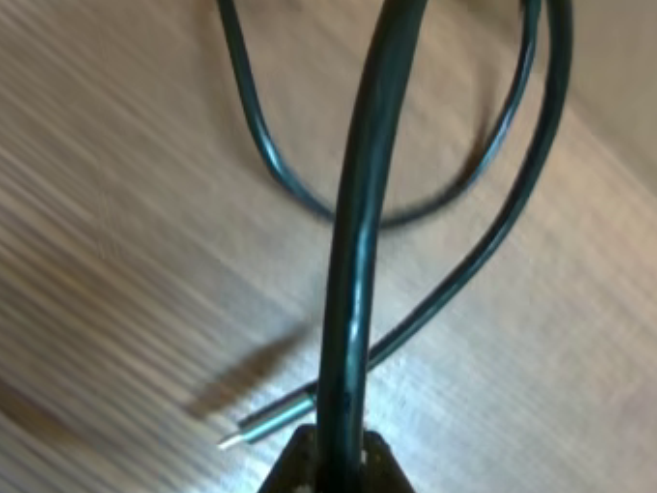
closer one (pixel (607, 383), pixel (111, 358)) = pixel (111, 358)
Euclidean distance pixel (569, 484) to pixel (35, 122) = 21.5 cm
pixel (74, 105) distance from lens = 18.8 cm
camera-nearest of pixel (569, 484) and pixel (35, 122) = pixel (35, 122)
lens-to-pixel (615, 113) distance = 23.0 cm
pixel (221, 358) depth from viewpoint = 19.4 cm
pixel (607, 383) ↔ pixel (615, 113) distance = 10.1 cm
